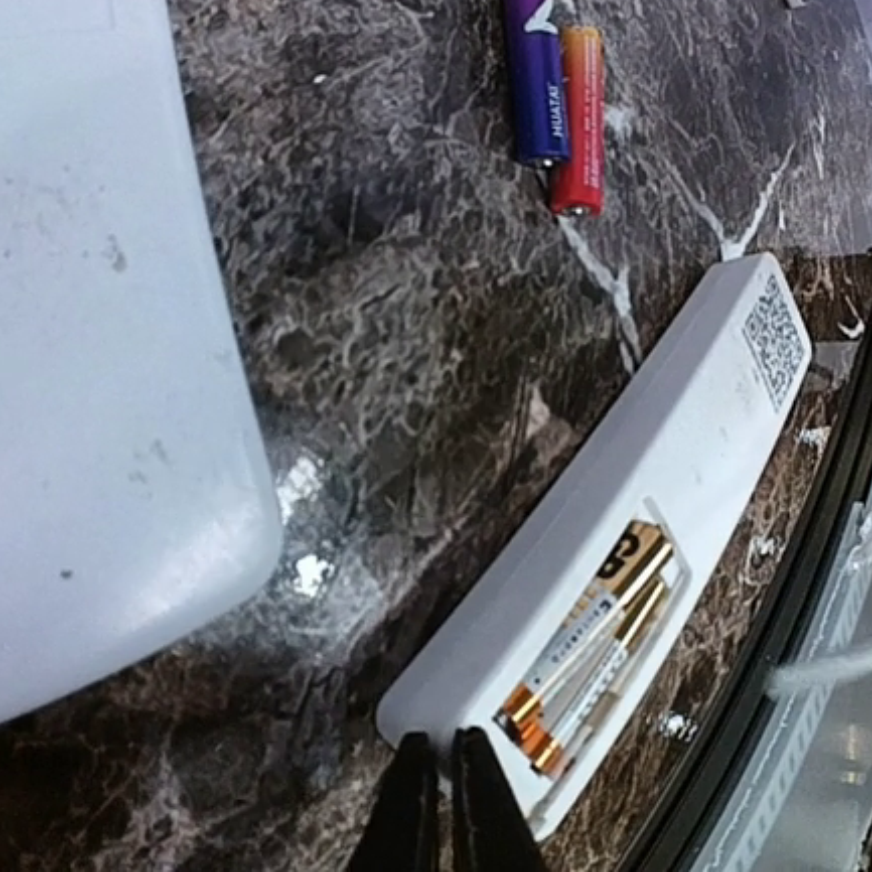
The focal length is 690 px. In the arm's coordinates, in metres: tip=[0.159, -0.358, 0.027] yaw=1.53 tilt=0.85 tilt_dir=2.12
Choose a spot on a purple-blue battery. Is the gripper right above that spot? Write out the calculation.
Purple-blue battery: at (534, 51)
Spot straight below the gripper: (375, 722)
Gap right in the picture ≈ 0.032 m
Gap up in the picture ≈ 0.119 m
Picture right, in the arm's axes = (cos(yaw), sin(yaw)) = (cos(1.53), sin(1.53)) = (0.041, 0.999)
Picture up, in the arm's axes = (-sin(yaw), cos(yaw)) = (-0.999, 0.041)
Move = gap right · picture right + gap up · picture up = 0.032 · (0.041, 0.999) + 0.119 · (-0.999, 0.041) = (-0.118, 0.037) m
New position = tip + move = (0.159, -0.358) + (-0.118, 0.037) = (0.041, -0.321) m
Length of the move = √((-0.118)² + 0.037²) = 0.124 m
Lined up (within 0.02 m)? 0.124 ≥ 0.02, so no
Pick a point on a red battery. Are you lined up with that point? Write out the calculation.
Red battery: at (578, 178)
Spot straight below the gripper: (375, 722)
Gap right in the picture ≈ 0.044 m
Gap up in the picture ≈ 0.096 m
Picture right, in the arm's axes = (cos(yaw), sin(yaw)) = (cos(1.53), sin(1.53)) = (0.041, 0.999)
Picture up, in the arm's axes = (-sin(yaw), cos(yaw)) = (-0.999, 0.041)
Move = gap right · picture right + gap up · picture up = 0.044 · (0.041, 0.999) + 0.096 · (-0.999, 0.041) = (-0.094, 0.048) m
New position = tip + move = (0.159, -0.358) + (-0.094, 0.048) = (0.065, -0.310) m
Length of the move = √((-0.094)² + 0.048²) = 0.106 m
Lined up (within 0.02 m)? 0.106 ≥ 0.02, so no
